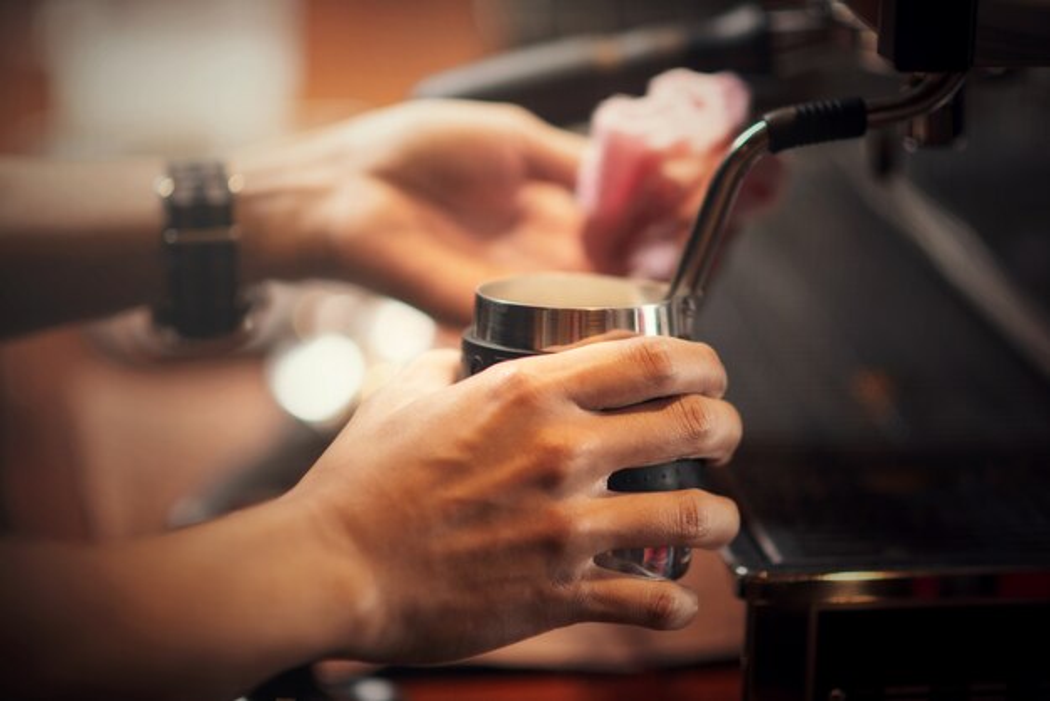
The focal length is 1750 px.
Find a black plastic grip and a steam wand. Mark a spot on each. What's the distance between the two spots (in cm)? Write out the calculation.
Black plastic grip: at (816, 123), depth ≈ 67.9 cm
Steam wand: at (785, 138), depth ≈ 67.9 cm
Offset in the image plane ≈ 1.3 cm
Depth offset = 67.9 − 67.9 = 0.0 cm
Straight-line distance = √(offset in the image plane² + depth offset²) = √(1.3² + 0.0²) = 1.3 cm
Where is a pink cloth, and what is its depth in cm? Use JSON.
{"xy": [654, 166], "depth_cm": 88.1}
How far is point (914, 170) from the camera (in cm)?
117.3
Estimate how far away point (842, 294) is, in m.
1.113
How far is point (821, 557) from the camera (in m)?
0.701
